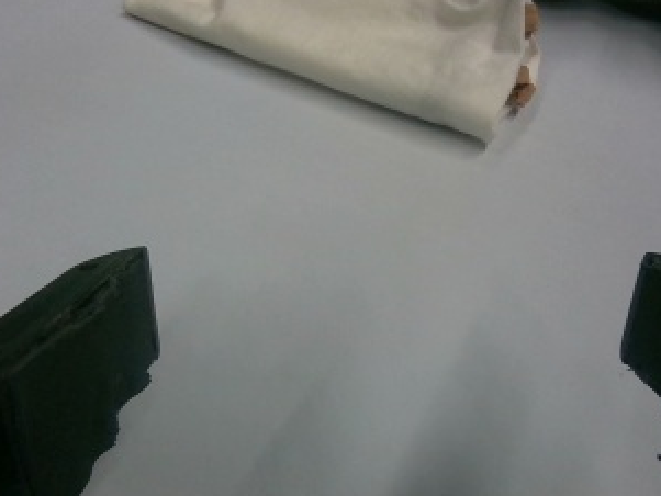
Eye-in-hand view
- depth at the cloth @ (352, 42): 9.3 in.
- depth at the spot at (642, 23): 12.3 in.
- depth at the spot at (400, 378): 5.6 in.
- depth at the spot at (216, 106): 9.0 in.
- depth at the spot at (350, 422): 5.2 in.
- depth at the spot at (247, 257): 6.6 in.
